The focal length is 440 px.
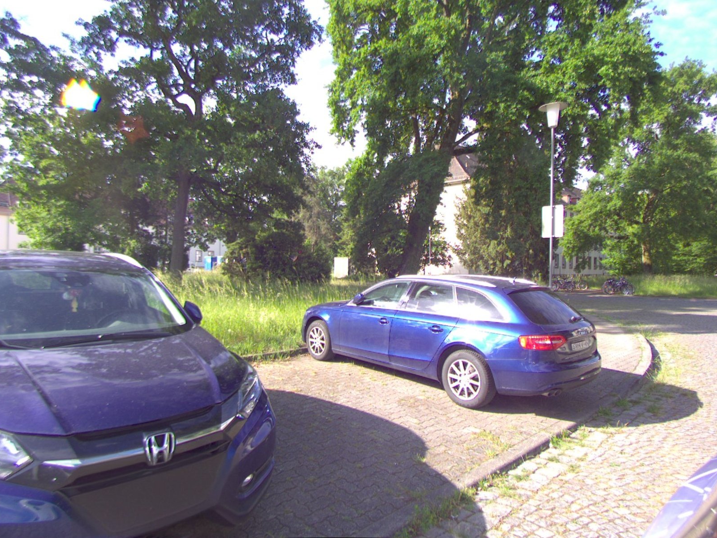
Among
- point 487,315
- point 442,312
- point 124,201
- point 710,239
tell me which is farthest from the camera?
point 710,239

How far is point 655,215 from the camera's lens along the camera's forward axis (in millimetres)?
46402

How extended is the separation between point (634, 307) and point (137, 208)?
134 feet

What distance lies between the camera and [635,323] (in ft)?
46.1

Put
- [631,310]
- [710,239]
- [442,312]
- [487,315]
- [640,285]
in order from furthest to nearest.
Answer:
[710,239]
[640,285]
[631,310]
[442,312]
[487,315]

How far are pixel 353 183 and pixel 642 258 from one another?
4635 cm

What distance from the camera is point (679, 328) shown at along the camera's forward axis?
12442 millimetres

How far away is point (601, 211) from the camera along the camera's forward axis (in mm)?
49516

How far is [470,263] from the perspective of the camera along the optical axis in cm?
4339

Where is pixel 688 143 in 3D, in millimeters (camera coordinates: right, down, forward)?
(32774, -12035, 45510)

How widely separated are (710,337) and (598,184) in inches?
1686

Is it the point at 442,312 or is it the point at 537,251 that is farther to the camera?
the point at 537,251

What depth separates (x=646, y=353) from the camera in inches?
325

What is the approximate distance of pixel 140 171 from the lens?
55.0 feet

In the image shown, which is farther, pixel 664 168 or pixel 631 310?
pixel 664 168

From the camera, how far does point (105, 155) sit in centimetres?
1926

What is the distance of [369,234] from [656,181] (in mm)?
36034

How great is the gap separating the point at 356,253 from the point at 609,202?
38024 millimetres

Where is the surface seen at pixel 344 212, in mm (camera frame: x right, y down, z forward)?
(-935, -3616, 29367)

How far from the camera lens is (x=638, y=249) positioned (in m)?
56.1

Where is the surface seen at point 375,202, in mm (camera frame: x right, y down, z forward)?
(840, -3150, 22121)

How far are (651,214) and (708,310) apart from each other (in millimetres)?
33871

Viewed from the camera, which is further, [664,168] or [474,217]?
[664,168]
